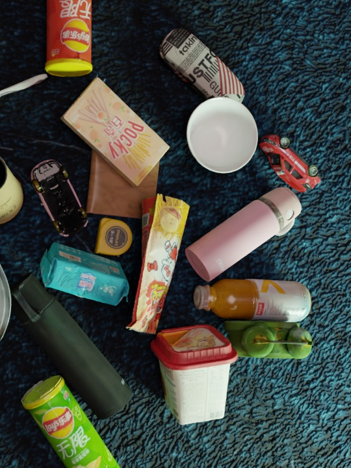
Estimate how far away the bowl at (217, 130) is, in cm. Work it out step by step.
Opposite edges: (222, 97), (222, 173)
Physical span across the view: about 12.3 cm
Span in pixels = 173 - 97 = 76 px
Focal length: about 600 px
Distance from the camera = focal length * physical span / span in pixels = 600 * 12.3 / 76 = 97.1 cm
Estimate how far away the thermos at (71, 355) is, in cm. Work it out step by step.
Opposite edges: (15, 285), (119, 411)
Physical span across the view: about 24.4 cm
Span in pixels = sqrt((119 - 15)^2 + (411 - 285)^2) = 163 px
Distance from the camera = focal length * physical span / span in pixels = 600 * 24.4 / 163 = 89.8 cm
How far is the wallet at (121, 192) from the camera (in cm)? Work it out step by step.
Opposite edges: (89, 181), (156, 189)
Physical span across the view: about 10.8 cm
Span in pixels = sqrt((156 - 89)^2 + (189 - 181)^2) = 67 px
Distance from the camera = focal length * physical span / span in pixels = 600 * 10.8 / 67 = 96.7 cm
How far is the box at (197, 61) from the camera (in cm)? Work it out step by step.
Opposite edges: (168, 33), (241, 102)
Physical span across the view: about 16.2 cm
Span in pixels = sqrt((241 - 168)^2 + (102 - 33)^2) = 100 px
Distance from the camera = focal length * physical span / span in pixels = 600 * 16.2 / 100 = 97.2 cm
